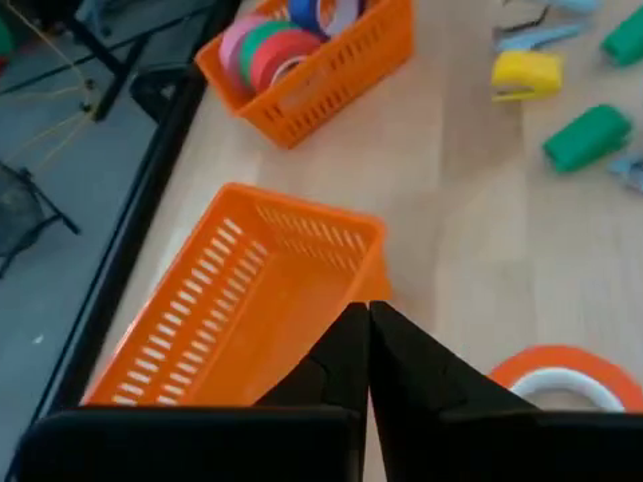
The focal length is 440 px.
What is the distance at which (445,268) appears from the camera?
0.763ft

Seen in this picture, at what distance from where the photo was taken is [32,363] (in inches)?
66.57

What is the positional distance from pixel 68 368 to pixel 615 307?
0.330m

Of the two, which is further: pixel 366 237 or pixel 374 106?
pixel 374 106

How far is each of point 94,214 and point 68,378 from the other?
77.31 inches

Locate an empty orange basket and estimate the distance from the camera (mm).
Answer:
(255, 301), 274 mm

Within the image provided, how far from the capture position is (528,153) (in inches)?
9.64

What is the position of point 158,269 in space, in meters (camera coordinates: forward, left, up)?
(0.333, 0.125, -0.022)

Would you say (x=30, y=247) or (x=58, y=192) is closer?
(x=30, y=247)

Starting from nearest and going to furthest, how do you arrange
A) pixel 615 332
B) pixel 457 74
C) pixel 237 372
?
pixel 615 332, pixel 237 372, pixel 457 74

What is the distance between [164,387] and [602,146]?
0.267 metres

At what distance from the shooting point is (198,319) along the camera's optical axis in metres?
0.256

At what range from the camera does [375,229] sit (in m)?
0.193

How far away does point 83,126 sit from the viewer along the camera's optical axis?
2573 millimetres

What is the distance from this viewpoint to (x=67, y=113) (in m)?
2.787

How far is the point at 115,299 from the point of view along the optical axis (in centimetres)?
33.1

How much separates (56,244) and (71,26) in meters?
1.307

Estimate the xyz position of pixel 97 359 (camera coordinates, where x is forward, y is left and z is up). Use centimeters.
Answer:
(31.3, 16.3, -8.6)

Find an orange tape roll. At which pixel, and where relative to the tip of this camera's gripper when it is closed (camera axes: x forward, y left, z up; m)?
(568, 382), offset (0.059, -0.086, -0.035)
